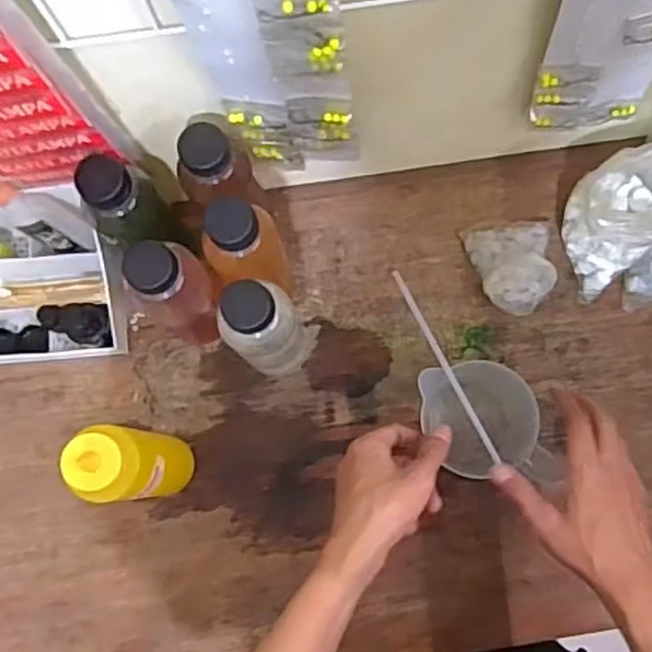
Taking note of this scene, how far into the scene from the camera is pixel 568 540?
0.512m

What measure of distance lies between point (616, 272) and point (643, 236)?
6.1 cm

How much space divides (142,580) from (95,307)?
0.884 ft

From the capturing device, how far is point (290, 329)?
2.003 feet

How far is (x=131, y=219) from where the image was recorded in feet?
2.056

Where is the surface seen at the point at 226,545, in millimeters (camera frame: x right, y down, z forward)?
(-95, 221, 702)

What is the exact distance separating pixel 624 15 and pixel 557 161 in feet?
0.893

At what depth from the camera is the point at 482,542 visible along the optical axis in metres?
0.682

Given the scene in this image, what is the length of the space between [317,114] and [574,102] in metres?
0.233

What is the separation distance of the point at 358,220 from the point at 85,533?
1.367ft

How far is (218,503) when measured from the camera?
70.6 cm

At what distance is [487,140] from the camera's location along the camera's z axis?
2.364ft

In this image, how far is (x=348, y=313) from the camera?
74.2 centimetres

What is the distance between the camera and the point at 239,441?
2.343 feet

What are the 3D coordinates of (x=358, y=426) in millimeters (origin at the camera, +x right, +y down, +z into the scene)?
(36, 105, 717)

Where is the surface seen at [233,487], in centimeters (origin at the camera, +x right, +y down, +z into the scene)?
(-8.8, 16.4, 70.6)

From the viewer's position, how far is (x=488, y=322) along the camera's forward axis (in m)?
0.727
